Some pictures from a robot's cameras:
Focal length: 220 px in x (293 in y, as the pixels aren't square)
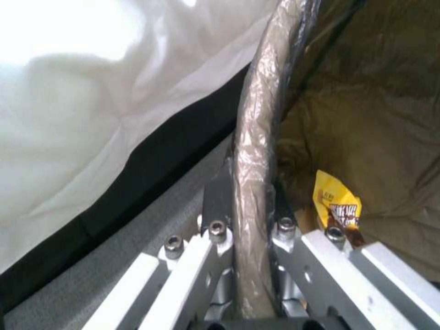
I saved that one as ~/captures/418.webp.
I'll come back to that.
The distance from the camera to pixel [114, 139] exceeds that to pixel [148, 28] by 35 mm.
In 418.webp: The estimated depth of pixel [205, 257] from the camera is 86 mm.
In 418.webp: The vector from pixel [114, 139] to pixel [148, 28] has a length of 77 mm.
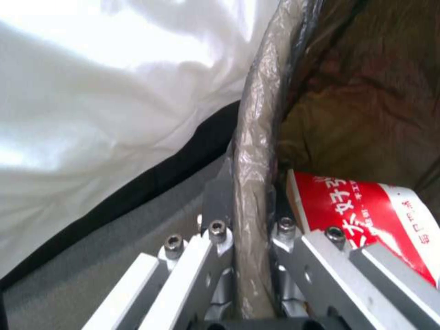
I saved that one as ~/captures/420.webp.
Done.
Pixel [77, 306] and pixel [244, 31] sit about 384 mm from each other.
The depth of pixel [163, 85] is 242 mm.
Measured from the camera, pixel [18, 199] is 201 mm away.
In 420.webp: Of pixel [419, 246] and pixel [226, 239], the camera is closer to pixel [226, 239].
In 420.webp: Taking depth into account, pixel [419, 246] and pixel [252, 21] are 250 mm apart.
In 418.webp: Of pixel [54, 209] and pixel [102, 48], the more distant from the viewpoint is pixel [54, 209].
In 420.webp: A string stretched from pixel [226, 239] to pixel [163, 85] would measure 182 mm.
